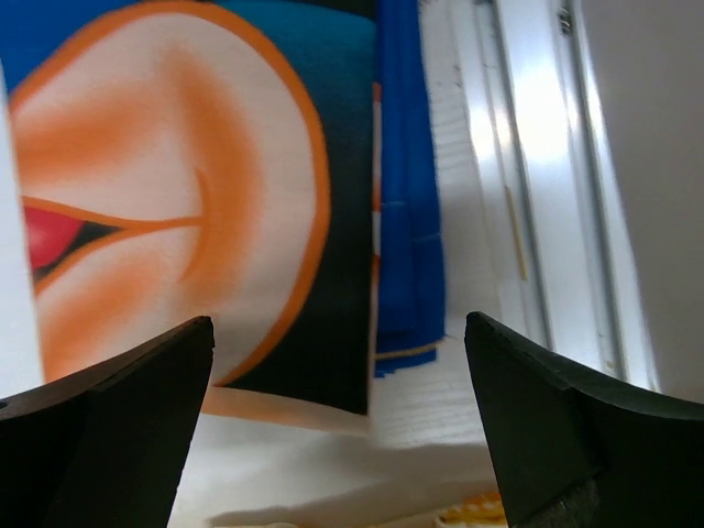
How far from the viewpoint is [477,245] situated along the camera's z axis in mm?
181

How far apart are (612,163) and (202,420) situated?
207mm

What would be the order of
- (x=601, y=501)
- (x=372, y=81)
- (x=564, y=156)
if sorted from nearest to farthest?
(x=601, y=501)
(x=372, y=81)
(x=564, y=156)

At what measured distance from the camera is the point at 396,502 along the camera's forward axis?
0.633 ft

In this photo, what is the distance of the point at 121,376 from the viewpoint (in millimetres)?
91

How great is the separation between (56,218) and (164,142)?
5.5 centimetres

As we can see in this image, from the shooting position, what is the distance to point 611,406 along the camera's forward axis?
6.9cm

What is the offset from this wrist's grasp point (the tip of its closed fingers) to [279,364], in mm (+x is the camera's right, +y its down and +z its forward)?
(-22, 17, 13)

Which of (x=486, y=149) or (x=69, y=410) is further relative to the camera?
(x=486, y=149)

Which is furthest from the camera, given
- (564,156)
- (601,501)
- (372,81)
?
(564,156)

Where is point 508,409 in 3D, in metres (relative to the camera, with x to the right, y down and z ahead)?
(0.038, 0.035, 0.108)

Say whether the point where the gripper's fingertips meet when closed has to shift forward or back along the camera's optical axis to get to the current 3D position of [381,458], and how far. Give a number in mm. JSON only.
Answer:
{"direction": "forward", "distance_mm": 43}

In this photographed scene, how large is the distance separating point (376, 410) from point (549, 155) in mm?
128

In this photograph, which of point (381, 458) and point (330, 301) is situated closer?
point (330, 301)

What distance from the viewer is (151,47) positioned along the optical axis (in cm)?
15.4

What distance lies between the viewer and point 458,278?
18.2 cm

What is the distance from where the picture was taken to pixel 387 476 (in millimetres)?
193

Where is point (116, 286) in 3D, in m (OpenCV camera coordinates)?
(-0.094, 0.008, 0.170)

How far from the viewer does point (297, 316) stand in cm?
16.1

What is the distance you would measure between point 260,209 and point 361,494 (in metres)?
0.135

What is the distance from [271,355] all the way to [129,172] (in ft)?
0.288

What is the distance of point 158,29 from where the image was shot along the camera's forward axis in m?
0.153

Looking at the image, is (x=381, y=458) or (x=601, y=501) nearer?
(x=601, y=501)

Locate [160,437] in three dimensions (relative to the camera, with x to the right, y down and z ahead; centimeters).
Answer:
(-4.8, 4.2, 10.7)

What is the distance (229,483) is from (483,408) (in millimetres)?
132

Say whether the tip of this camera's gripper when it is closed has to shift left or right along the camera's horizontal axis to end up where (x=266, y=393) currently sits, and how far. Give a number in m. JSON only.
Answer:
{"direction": "left", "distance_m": 0.027}

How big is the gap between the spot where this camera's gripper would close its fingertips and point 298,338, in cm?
2.1
